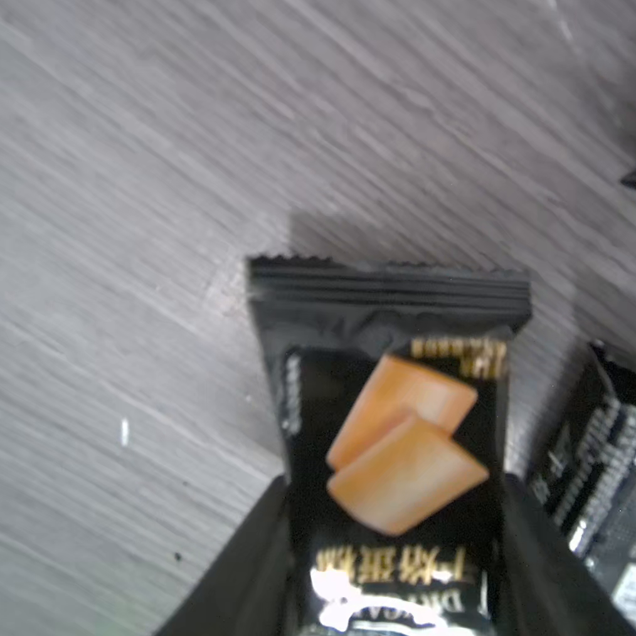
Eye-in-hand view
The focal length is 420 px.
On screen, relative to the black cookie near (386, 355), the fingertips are lower.
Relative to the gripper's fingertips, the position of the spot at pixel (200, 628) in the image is lower.
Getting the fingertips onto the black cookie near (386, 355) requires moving 0.0 inches right, 1.7 inches up and 0.2 inches back.
